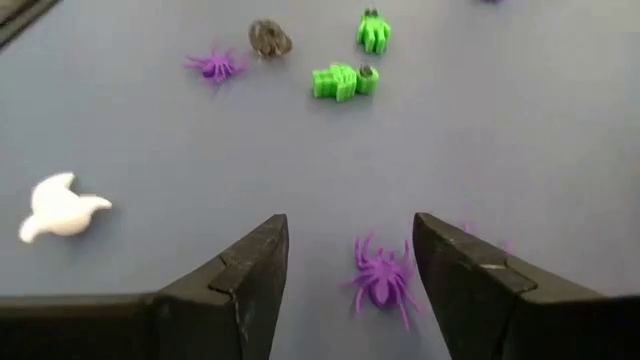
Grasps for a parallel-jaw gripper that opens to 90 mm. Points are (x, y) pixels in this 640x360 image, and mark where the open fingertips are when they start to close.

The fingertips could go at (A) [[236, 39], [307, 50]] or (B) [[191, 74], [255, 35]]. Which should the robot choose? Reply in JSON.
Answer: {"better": "A", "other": "slips"}

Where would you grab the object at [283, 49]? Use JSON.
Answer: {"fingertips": [[242, 69], [289, 28]]}

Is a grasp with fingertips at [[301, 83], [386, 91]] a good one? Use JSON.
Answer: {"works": true}

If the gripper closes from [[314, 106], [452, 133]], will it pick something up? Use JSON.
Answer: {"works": false, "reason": "misses"}

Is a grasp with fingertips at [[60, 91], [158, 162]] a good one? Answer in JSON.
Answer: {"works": false, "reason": "misses"}

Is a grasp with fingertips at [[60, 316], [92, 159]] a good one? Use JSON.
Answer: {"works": false, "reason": "slips"}

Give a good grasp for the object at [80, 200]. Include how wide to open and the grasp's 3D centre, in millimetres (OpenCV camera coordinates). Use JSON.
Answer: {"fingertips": [[17, 161], [121, 266]], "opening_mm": 71, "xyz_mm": [-95, 11, 122]}

